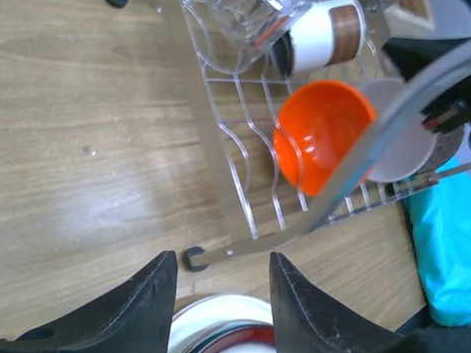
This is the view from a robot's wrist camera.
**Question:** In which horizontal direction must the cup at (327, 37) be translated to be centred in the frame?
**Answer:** Left

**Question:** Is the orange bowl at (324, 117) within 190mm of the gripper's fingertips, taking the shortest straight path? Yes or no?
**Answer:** No

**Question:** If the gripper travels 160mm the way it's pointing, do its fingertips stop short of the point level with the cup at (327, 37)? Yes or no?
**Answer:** Yes

